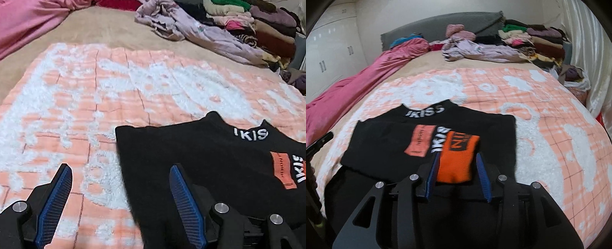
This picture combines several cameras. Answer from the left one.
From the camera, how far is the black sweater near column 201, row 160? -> About 23.4cm
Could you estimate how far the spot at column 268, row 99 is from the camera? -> About 52.2cm
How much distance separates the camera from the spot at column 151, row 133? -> About 25.0cm
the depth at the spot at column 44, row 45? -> About 49.9cm
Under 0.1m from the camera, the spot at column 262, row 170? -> No
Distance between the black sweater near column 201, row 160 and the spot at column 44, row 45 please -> About 53.8cm
